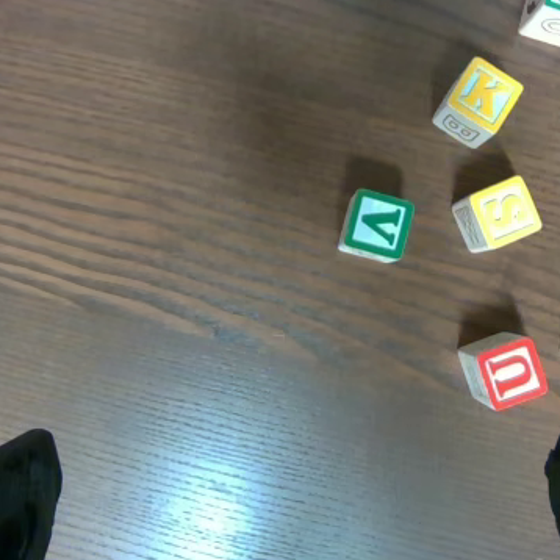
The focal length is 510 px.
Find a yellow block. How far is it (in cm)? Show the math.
Pixel: (485, 94)
Endpoints: (459, 78), (510, 110)
Size in the image = sqrt((510 - 459)^2 + (110 - 78)^2) = 60 px
Physical size ≈ 3.1 cm
Distance = focal length * physical size / size in the image = 510 * 3.1 / 60 = 26.4 cm
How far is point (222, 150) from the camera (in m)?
0.287
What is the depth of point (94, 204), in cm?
28.5
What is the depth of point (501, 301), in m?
0.288
